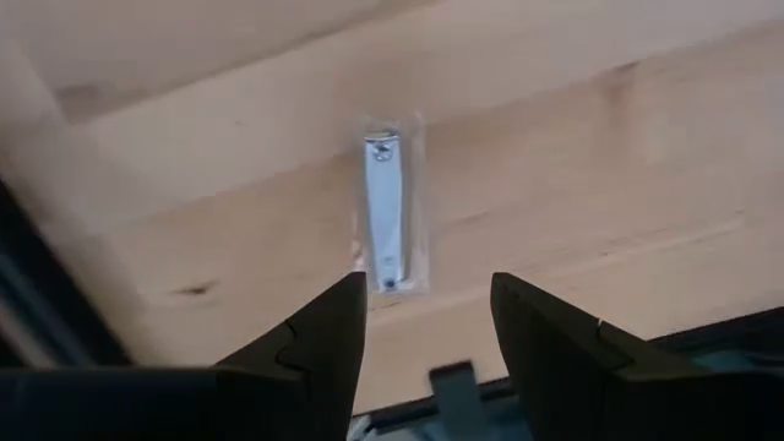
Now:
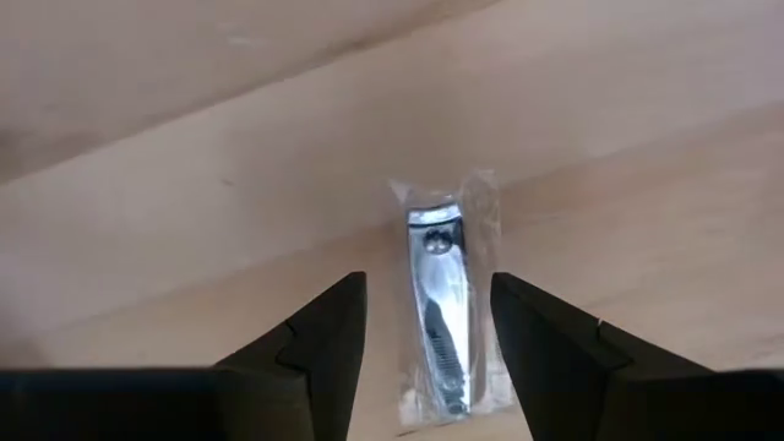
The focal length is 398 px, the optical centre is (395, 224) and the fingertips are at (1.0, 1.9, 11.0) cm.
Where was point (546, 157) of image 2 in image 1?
[458, 104]
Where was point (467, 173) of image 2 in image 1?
[405, 113]
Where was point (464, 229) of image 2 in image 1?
[402, 146]
